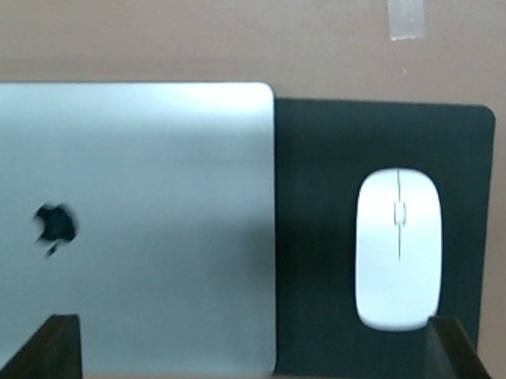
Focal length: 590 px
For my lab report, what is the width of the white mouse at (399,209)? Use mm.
56
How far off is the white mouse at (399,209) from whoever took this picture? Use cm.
39.6
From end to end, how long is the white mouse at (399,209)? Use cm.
11.7
